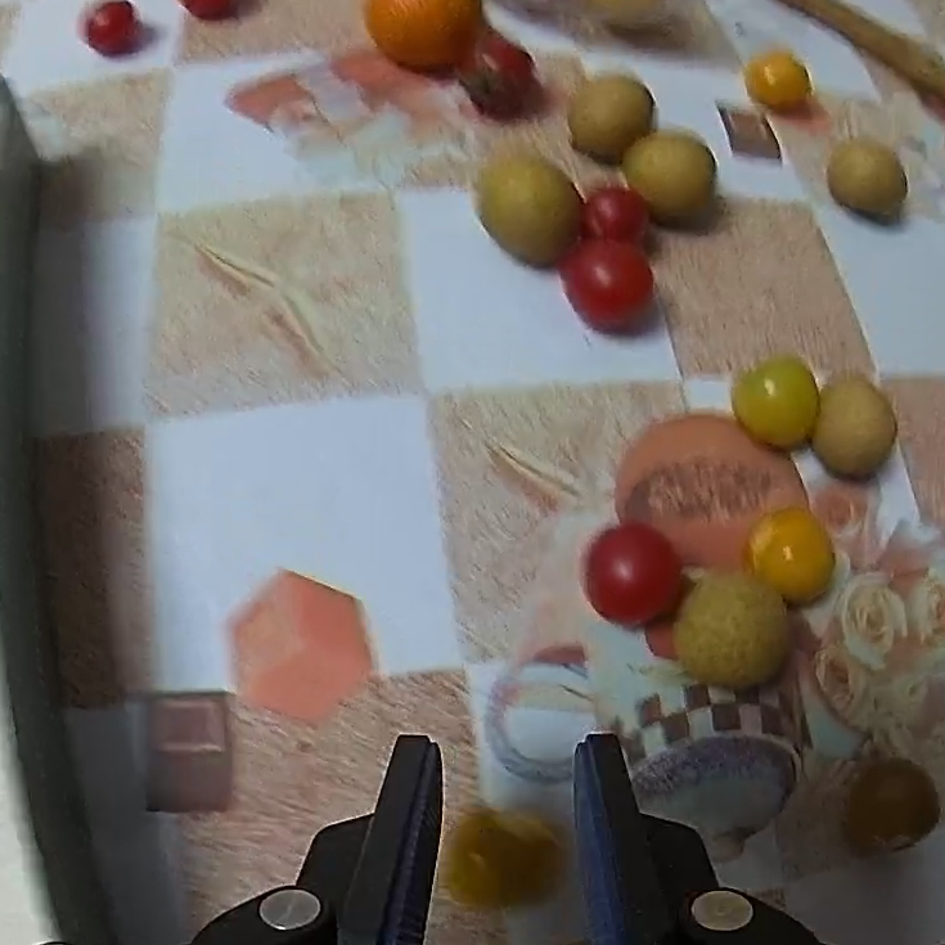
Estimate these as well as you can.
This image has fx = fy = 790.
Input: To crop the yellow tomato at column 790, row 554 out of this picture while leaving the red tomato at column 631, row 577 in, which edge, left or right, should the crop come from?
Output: right
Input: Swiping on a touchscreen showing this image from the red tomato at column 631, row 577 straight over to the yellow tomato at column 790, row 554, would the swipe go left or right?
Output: right
